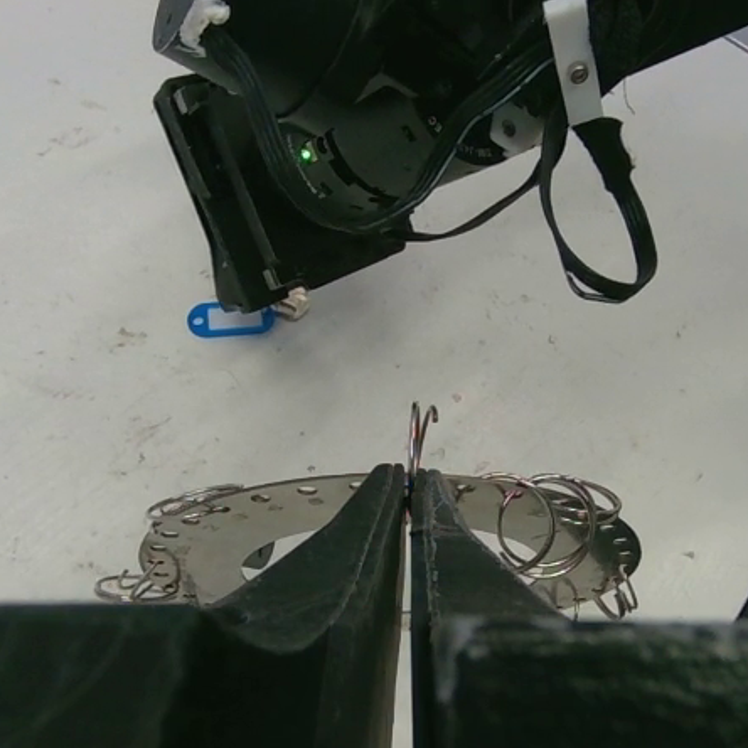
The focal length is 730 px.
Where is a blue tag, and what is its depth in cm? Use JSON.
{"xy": [218, 325], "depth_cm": 41.6}
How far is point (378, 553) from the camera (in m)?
0.10
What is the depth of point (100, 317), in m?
0.41
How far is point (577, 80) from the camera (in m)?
0.20
